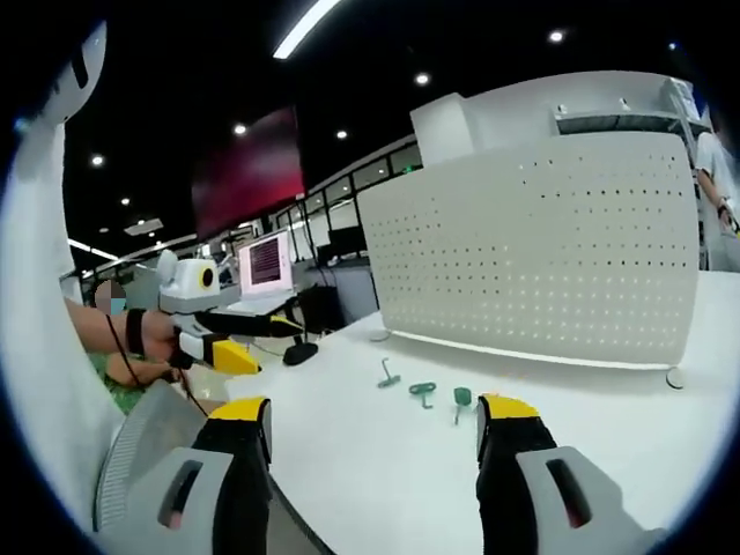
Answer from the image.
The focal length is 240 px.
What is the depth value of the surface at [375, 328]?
The depth is 69.3cm.

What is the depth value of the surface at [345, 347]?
The depth is 61.1cm.

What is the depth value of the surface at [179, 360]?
The depth is 22.8cm.

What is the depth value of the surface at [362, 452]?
The depth is 26.6cm.

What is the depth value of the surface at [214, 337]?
The depth is 18.6cm.

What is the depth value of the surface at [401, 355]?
The depth is 51.5cm.

